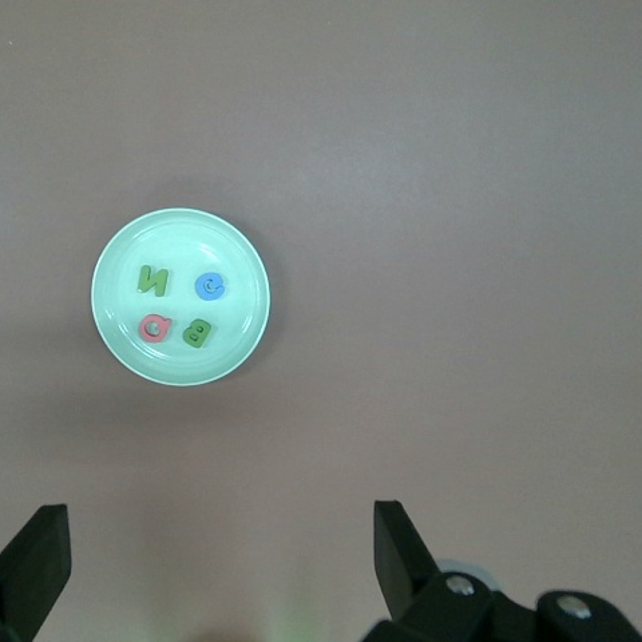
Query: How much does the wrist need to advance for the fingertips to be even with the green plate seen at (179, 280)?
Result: Around 439 millimetres
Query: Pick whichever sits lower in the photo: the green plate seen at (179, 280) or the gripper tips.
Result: The gripper tips
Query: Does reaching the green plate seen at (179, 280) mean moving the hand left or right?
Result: Left
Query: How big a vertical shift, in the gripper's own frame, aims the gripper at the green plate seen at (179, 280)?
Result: 58 millimetres up
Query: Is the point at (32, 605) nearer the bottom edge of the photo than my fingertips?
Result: Yes
